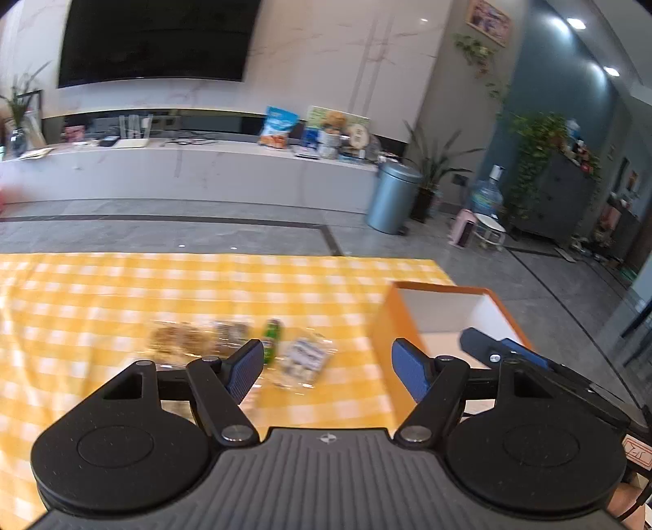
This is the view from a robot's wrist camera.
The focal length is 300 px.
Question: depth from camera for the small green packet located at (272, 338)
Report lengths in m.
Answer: 0.42

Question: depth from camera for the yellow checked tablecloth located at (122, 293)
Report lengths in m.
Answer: 0.43

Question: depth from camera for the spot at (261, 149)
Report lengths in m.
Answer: 1.58

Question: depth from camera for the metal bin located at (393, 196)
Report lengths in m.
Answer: 1.64

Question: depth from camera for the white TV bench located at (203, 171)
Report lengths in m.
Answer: 1.46

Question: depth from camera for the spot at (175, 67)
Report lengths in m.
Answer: 1.18

